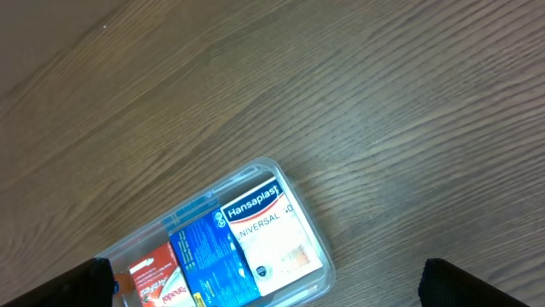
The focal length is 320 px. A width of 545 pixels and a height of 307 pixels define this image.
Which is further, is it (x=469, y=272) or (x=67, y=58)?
(x=67, y=58)

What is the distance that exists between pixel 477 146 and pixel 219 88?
1.010ft

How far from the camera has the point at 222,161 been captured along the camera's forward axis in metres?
0.420

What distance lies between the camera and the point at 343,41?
0.389 metres

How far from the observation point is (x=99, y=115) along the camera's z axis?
492mm

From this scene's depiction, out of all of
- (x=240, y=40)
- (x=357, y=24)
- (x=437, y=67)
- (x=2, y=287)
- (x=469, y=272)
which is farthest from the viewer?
(x=2, y=287)

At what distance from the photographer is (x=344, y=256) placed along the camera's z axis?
1.189ft

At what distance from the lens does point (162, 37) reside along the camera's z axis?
0.471 m

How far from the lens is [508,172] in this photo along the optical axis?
325 mm

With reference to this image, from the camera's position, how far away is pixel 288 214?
13.48 inches

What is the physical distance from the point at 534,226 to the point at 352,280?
183mm

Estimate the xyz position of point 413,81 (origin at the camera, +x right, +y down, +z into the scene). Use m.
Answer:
(0.156, -0.079, 0.361)

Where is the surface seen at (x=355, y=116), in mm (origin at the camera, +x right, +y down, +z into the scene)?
(95, -43, 376)

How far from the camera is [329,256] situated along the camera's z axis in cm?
36.7

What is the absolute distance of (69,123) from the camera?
509 mm

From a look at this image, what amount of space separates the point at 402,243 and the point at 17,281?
588 millimetres

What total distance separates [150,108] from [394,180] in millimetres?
341

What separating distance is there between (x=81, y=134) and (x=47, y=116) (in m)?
0.086

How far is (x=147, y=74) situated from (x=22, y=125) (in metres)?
0.269

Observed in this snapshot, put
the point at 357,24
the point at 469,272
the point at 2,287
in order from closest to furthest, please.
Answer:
the point at 469,272 → the point at 357,24 → the point at 2,287

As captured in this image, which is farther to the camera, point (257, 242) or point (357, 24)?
point (357, 24)

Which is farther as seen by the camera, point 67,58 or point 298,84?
point 67,58

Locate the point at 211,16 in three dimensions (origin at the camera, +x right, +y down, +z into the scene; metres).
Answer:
(-0.085, -0.191, 0.449)
